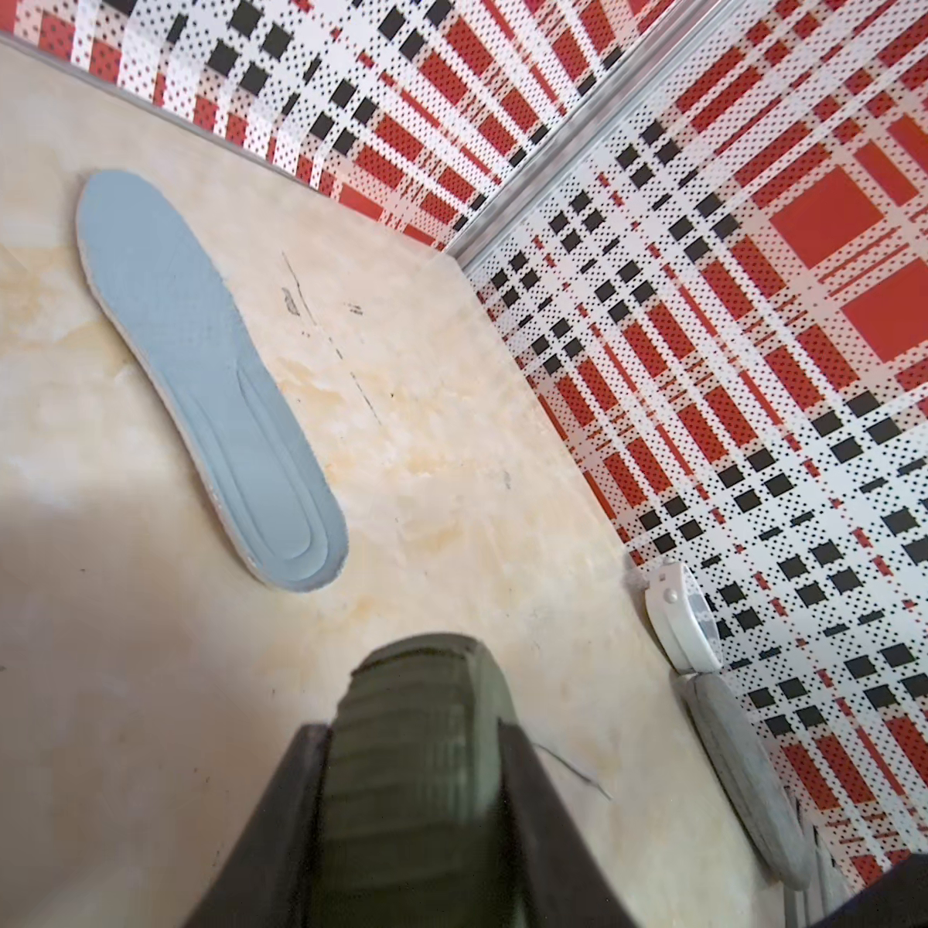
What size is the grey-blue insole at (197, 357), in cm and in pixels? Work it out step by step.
True size ≈ 23.2 cm
Edge pixels: (95, 174), (323, 584)
Apparent size = √((323 − 95)² + (584 − 174)²) = 469 px
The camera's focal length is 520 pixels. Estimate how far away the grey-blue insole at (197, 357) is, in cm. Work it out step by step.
Depth = focal length × true size / apparent size = 520 × 23.2 / 469 = 25.7 cm
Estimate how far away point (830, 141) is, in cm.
52.6
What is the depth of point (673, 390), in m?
0.620
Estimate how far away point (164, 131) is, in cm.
35.6
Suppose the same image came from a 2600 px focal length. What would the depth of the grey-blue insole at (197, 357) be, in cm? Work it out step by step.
Depth = focal length × true size / apparent size = 2600 × 23.2 / 469 = 128.6 cm
